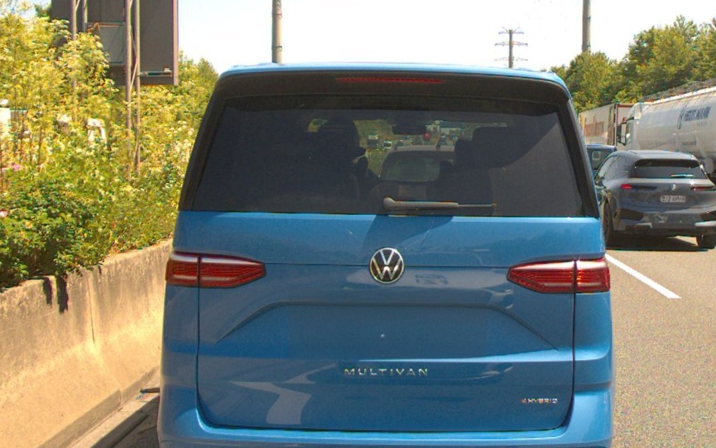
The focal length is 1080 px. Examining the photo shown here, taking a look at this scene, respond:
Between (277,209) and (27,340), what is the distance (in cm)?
229

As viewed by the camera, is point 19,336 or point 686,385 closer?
point 19,336

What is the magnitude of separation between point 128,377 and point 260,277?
335 centimetres

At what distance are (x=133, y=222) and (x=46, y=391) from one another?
2.41m

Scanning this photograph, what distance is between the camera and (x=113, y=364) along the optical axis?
7052 millimetres

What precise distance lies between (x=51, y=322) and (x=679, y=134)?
96.0 ft

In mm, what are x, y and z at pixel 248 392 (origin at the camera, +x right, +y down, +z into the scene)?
(-406, 600, 4170)

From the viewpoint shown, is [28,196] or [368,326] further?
[28,196]

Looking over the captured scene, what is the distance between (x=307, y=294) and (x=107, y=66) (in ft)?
24.1

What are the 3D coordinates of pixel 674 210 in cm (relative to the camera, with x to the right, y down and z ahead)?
(538, -20, 1812)

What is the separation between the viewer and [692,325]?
393 inches

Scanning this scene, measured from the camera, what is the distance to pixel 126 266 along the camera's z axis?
765cm

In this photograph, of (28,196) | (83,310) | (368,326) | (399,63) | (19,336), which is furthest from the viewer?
(83,310)

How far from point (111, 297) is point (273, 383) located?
3.44 metres

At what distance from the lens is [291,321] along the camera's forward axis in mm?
4131

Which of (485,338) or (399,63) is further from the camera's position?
(399,63)

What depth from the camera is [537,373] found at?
13.4 ft

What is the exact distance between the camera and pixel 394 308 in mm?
4081

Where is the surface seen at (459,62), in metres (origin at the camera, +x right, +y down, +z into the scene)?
(0.42, -0.63, 4.42)

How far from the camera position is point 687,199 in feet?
59.7

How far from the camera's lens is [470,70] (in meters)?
4.03

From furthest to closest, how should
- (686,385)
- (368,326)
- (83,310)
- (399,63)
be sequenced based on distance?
1. (686,385)
2. (83,310)
3. (399,63)
4. (368,326)

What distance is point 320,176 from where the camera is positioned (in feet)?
13.9
